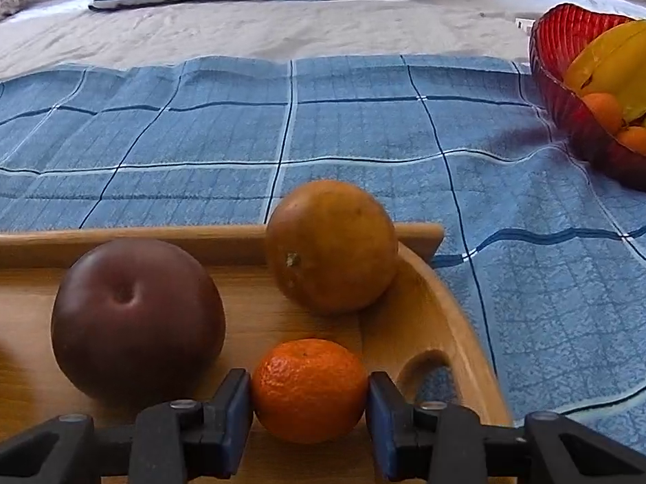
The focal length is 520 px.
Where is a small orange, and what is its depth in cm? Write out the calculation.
Pixel: (309, 388)
Opposite edges: (309, 339), (309, 443)
Size in pixels = 443 - 339 = 104 px
Physical size ≈ 2.8 cm
Depth = focal length · physical size / size in pixels = 520 · 2.8 / 104 = 14.0 cm
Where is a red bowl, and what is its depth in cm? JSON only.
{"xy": [565, 28], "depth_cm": 37.8}
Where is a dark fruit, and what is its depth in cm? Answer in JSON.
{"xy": [137, 313], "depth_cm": 15.7}
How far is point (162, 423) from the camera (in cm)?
8.7
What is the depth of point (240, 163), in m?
0.330
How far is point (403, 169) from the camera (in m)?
0.321
